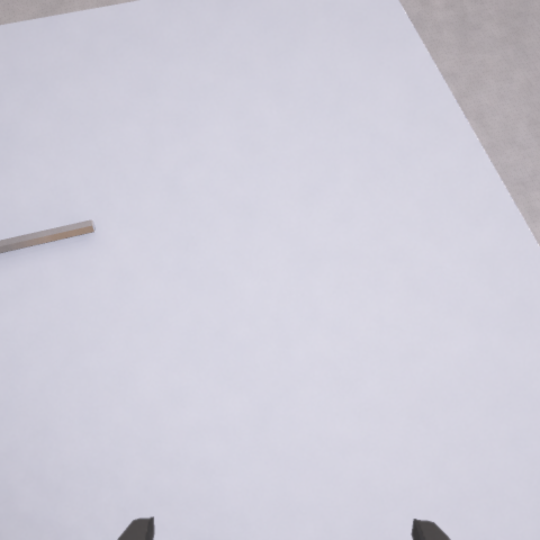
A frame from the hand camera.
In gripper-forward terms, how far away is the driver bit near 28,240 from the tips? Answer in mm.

225 millimetres

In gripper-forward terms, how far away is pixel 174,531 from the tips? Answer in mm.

111 millimetres

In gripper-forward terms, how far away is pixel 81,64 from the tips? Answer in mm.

346 millimetres

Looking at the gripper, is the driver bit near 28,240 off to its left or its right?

left

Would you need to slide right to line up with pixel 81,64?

no

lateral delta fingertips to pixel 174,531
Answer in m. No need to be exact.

0.05 metres to the left

